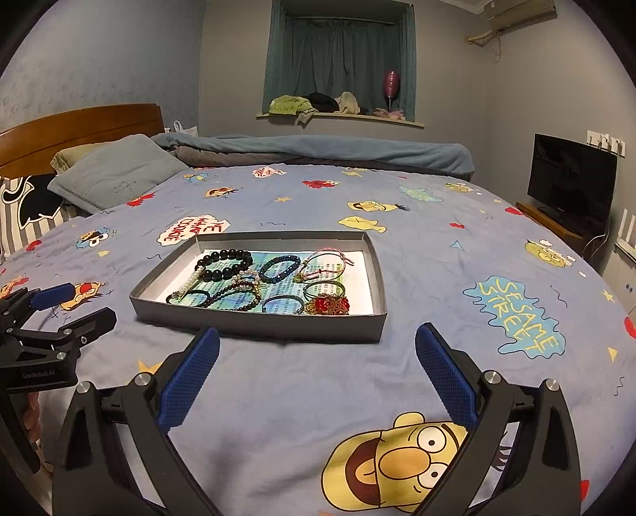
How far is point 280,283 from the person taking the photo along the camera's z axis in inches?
12.58

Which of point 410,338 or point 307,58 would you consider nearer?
point 410,338

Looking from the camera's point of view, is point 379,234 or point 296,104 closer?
point 379,234

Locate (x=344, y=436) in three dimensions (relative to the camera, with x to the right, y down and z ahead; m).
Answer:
(0.020, 0.123, 0.138)

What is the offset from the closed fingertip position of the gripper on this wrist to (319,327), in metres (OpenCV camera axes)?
(0.003, 0.024, 0.085)

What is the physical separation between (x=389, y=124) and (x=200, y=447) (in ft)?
8.210

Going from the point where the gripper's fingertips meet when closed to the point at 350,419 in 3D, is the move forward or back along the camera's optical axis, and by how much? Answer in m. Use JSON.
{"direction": "forward", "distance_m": 0.021}

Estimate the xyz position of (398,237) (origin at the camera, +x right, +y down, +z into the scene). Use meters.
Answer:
(0.155, -0.041, 0.439)

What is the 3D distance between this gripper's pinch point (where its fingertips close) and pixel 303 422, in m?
0.085

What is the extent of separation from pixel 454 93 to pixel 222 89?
2.321 meters

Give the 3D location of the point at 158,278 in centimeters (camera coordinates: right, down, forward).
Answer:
(-22.4, 2.7, 30.0)

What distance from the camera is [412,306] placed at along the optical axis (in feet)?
0.879

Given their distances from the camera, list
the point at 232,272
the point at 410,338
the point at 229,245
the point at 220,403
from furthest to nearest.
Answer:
the point at 229,245
the point at 232,272
the point at 410,338
the point at 220,403

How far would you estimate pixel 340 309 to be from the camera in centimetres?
26.2

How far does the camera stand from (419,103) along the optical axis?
1.840 m

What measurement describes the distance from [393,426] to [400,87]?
2852 mm

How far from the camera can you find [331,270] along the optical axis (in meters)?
0.335

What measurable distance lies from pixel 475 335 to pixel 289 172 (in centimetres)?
95.6

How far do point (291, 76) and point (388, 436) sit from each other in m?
2.971

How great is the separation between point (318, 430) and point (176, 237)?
0.453 metres

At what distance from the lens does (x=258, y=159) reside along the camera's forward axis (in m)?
1.154

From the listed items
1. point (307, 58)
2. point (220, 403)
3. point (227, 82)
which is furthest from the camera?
point (307, 58)

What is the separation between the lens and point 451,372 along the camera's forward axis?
0.231 feet

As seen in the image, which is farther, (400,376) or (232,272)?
(232,272)

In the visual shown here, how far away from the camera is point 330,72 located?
221.9 centimetres

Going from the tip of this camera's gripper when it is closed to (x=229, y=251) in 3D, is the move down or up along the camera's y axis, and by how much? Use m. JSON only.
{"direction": "up", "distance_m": 0.050}

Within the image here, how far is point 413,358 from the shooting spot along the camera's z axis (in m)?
0.198
